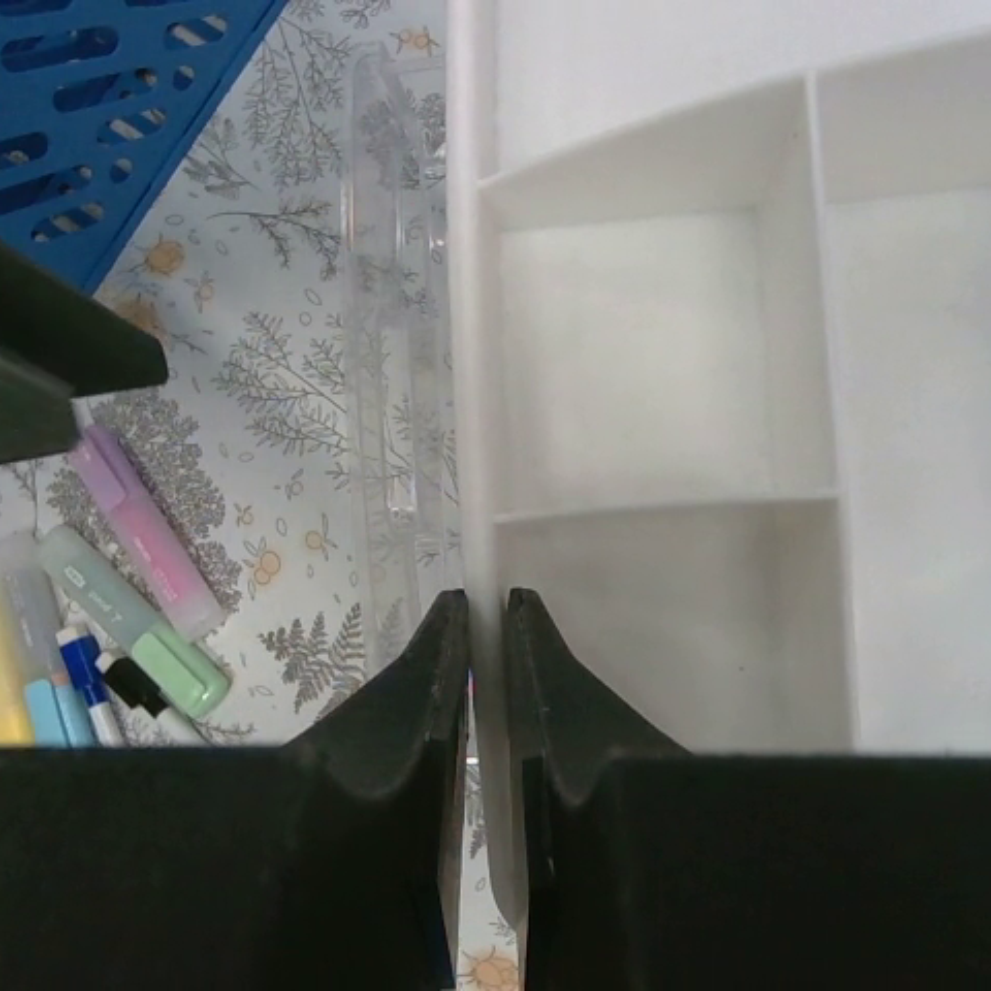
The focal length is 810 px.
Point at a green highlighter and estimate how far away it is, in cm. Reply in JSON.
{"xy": [193, 682], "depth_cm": 37.1}
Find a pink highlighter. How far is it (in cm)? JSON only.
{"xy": [164, 566], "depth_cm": 38.0}
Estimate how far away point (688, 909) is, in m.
0.030
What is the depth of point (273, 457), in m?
0.390
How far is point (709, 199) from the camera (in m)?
0.158
